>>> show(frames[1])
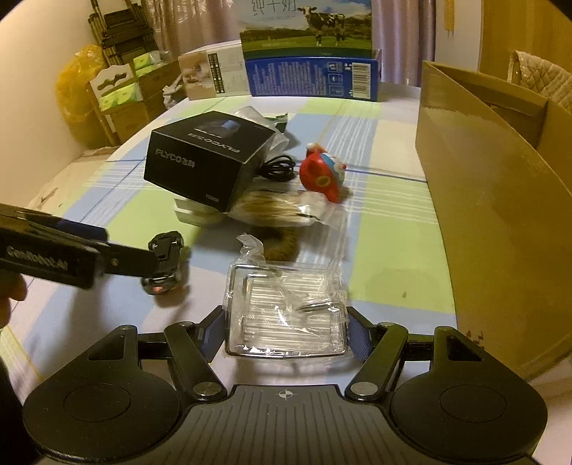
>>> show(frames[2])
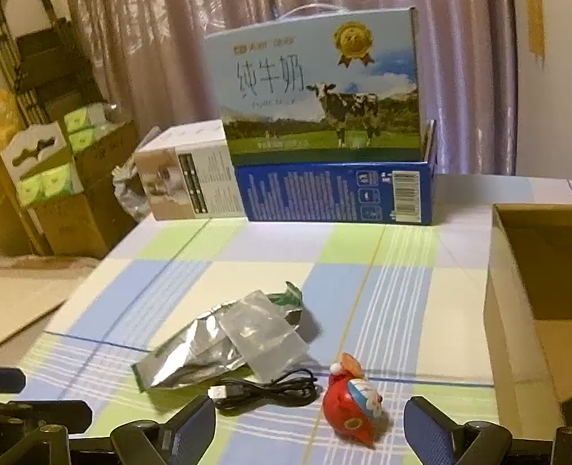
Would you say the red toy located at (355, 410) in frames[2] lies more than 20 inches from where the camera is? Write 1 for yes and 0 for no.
0
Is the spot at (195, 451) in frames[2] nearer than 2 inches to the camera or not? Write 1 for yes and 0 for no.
0
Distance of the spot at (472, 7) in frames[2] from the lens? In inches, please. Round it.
45 inches
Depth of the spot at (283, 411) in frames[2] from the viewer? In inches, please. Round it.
13 inches
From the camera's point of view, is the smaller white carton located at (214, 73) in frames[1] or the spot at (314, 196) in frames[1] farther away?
the smaller white carton located at (214, 73) in frames[1]
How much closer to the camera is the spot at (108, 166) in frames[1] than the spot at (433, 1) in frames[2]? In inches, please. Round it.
32 inches
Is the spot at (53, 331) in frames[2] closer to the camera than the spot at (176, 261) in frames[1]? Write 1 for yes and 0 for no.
0
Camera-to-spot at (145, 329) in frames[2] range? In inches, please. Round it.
19 inches
